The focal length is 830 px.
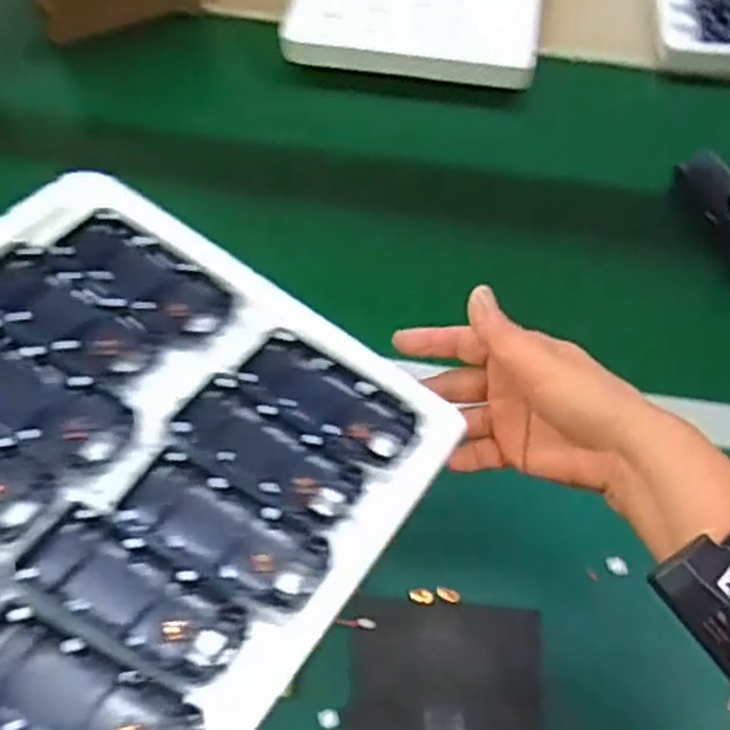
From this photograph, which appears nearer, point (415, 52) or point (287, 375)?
point (287, 375)

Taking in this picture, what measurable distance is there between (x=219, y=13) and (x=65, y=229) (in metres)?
0.603

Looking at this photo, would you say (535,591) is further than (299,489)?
Yes

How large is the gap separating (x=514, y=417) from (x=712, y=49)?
0.591 m

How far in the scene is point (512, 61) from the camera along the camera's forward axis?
854mm

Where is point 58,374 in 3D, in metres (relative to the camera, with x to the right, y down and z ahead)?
(-0.142, 0.006, 0.402)

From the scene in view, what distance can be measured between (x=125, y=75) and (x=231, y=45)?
0.398 ft

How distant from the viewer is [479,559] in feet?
2.147

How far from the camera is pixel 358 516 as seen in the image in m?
0.394

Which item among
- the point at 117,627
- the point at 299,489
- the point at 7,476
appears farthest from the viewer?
the point at 299,489

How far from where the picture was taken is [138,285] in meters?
0.443

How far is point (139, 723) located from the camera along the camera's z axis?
0.319m

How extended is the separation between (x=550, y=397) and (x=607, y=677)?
11.59 inches

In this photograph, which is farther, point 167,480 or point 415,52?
point 415,52

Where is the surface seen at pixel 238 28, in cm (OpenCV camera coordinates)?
(-13.6, -36.1, 98.0)

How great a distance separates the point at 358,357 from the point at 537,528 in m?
0.272

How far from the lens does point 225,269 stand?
0.460 metres

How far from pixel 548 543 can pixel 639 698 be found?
13.3 cm

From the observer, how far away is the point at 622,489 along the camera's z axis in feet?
1.371

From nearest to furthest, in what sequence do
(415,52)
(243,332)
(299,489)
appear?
(299,489) → (243,332) → (415,52)

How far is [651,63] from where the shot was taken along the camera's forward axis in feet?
2.875

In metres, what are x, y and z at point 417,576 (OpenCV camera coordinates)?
(0.043, 0.175, 0.667)

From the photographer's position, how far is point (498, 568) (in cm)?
64.9
